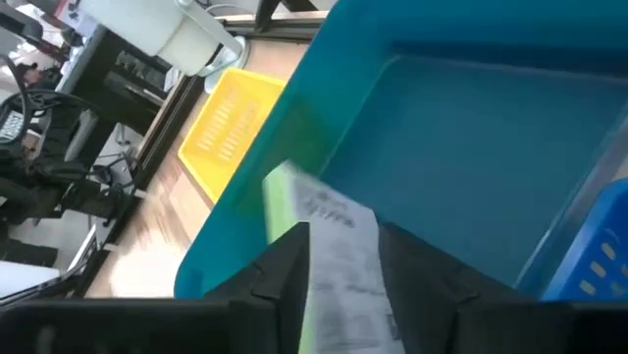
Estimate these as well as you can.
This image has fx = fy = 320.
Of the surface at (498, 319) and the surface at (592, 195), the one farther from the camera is the surface at (592, 195).
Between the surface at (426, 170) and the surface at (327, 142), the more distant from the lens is the surface at (327, 142).
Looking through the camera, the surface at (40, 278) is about 553 mm away.
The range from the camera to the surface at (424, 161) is 210 mm.
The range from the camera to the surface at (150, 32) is 404 mm.
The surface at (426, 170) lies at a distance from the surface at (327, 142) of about 88 mm.
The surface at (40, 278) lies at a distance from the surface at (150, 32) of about 477 mm.
